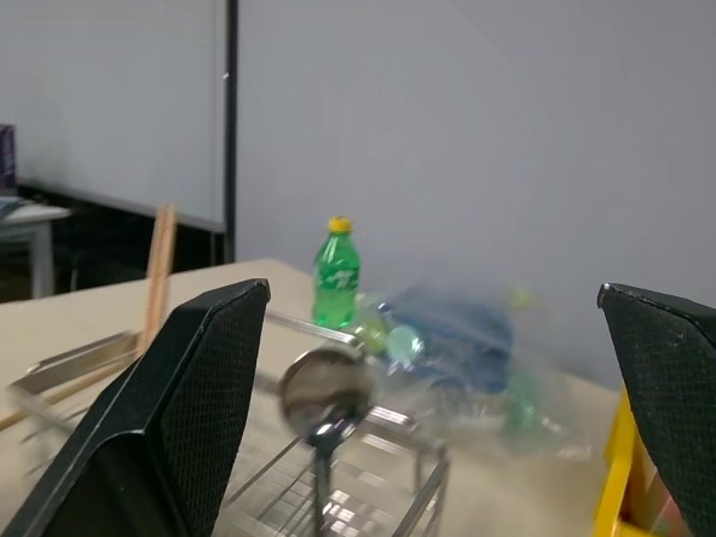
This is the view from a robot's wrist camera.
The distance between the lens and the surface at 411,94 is 81.3 centimetres.
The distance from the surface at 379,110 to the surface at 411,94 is 6.7 centimetres.
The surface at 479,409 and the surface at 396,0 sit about 68.8 centimetres from each other.
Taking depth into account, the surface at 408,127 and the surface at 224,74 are 45.5 centimetres apart.
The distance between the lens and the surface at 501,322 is 53.9 centimetres.
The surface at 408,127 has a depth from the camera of 82.8 centimetres.
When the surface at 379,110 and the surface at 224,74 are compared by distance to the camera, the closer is the surface at 379,110.
